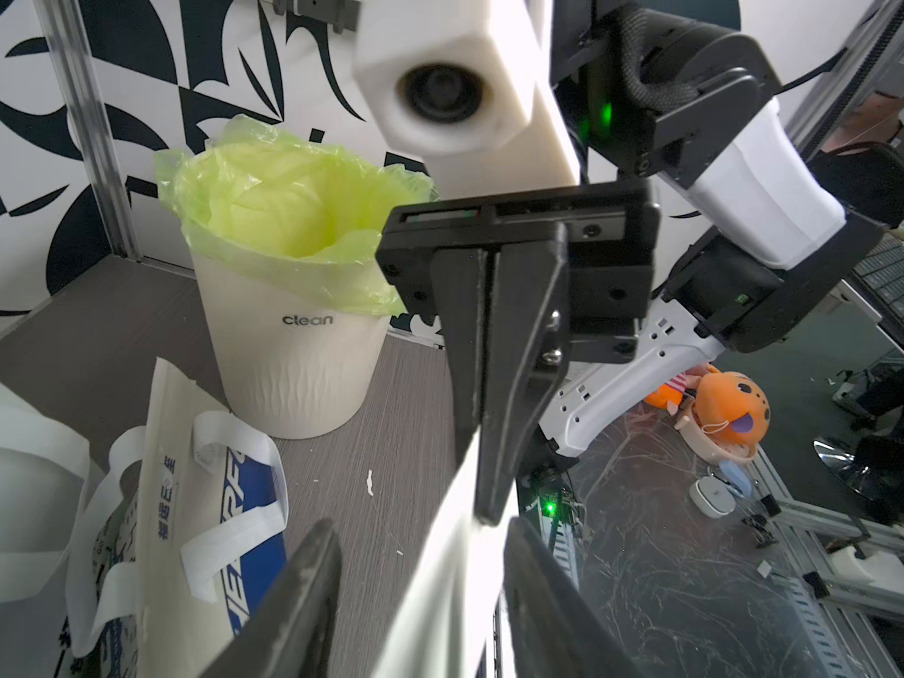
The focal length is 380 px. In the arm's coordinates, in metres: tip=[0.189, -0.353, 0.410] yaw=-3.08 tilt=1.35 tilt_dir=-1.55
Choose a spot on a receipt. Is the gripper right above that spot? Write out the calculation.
Receipt: pixel (447, 580)
Spot straight below the gripper: (414, 540)
Gap right in the image ≈ 0.011 m
Gap up in the image ≈ -0.006 m
Image right, in the arm's axes = (cos(yaw), sin(yaw)) = (cos(-3.08), sin(-3.08)) = (-0.998, -0.062)
Image up, in the arm's axes = (-sin(yaw), cos(yaw)) = (0.062, -0.998)
Move = gap right * image right + gap up * image up = 0.011 * (-0.998, -0.062) + (-0.006) * (0.062, -0.998) = (-0.011, 0.005) m
Goal = tip + move = (0.189, -0.353) + (-0.011, 0.005) = (0.178, -0.348) m
Length of the move = sqrt((-0.011)^2 + 0.005^2) = 0.012 m
Lined up (within 0.02 m)? 0.012 < 0.02, so yes
